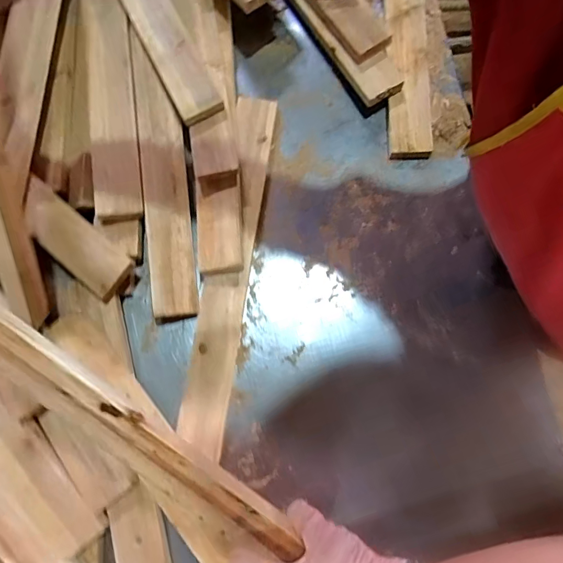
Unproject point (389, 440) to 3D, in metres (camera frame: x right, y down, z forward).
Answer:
(0.148, 0.219, 0.573)

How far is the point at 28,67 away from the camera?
0.588 m

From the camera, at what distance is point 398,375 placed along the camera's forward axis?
589 mm

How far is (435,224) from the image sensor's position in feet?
1.988

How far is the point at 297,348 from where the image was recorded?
57.3 cm

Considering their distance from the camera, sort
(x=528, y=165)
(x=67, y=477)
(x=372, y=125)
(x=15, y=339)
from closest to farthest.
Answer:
1. (x=528, y=165)
2. (x=15, y=339)
3. (x=67, y=477)
4. (x=372, y=125)

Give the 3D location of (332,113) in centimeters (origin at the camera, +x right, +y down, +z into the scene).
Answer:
(7.8, -25.8, 64.1)

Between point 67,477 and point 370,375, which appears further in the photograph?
point 370,375

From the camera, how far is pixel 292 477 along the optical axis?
0.543 metres

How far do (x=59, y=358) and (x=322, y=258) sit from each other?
1.155 ft

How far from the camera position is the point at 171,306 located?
1.806 ft

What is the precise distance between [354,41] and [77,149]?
440mm

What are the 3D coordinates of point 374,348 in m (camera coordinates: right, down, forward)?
(0.129, 0.093, 0.576)

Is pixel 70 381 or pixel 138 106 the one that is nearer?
pixel 70 381

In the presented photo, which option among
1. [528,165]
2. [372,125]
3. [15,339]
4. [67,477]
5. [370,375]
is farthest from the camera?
[372,125]

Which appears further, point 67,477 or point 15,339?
point 67,477

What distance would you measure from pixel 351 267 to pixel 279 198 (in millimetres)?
146

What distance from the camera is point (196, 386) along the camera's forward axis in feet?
1.800

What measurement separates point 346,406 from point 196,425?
0.205m

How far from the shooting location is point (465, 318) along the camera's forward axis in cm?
58.2

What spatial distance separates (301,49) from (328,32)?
69mm

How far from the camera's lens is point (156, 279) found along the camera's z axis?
54.8cm

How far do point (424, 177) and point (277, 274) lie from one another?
26.4 cm
